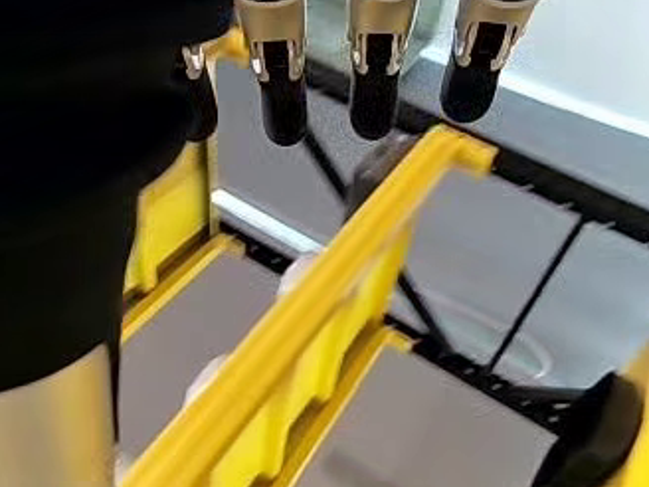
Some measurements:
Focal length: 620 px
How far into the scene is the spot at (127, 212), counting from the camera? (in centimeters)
around 6.3 centimeters
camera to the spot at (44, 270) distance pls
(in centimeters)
around 6.0 centimeters
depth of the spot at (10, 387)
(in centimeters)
around 6.4 centimeters
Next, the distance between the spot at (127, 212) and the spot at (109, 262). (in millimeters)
around 6 millimeters
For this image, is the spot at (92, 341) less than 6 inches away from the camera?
yes
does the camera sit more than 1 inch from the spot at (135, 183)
yes
